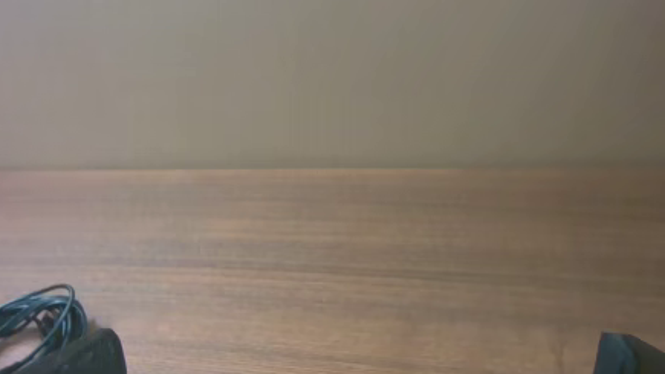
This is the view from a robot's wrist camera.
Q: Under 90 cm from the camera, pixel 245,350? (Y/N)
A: Y
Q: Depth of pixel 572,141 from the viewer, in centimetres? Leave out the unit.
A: 57.1
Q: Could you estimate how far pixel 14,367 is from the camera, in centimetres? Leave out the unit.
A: 38.2
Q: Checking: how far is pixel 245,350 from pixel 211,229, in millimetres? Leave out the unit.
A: 198
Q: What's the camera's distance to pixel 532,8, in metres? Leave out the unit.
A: 0.517
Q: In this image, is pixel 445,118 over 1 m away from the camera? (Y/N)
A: N
